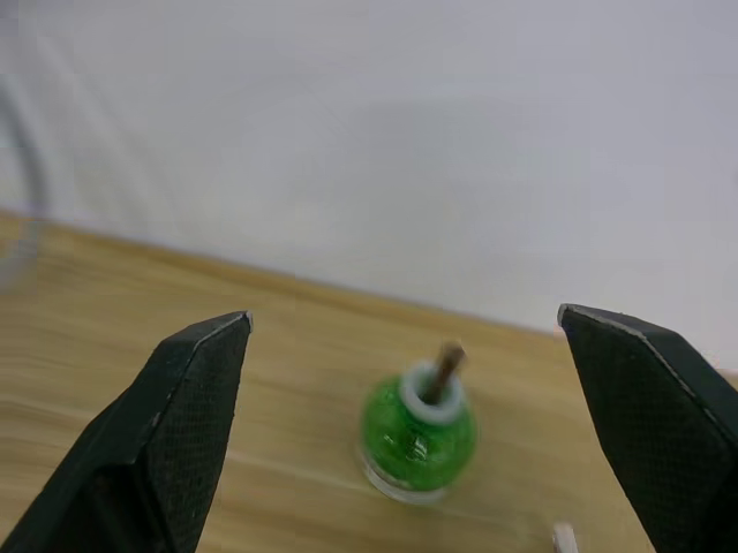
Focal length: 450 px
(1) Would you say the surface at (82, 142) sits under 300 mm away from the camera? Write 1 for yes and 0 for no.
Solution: 1
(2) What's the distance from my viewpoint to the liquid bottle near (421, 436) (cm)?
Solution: 13.6 cm
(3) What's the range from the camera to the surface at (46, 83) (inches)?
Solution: 7.4 in
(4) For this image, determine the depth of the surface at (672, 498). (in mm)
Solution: 67 mm
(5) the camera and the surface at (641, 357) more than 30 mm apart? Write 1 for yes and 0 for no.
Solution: 1
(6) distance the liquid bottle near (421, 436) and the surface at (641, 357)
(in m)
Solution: 0.077 m
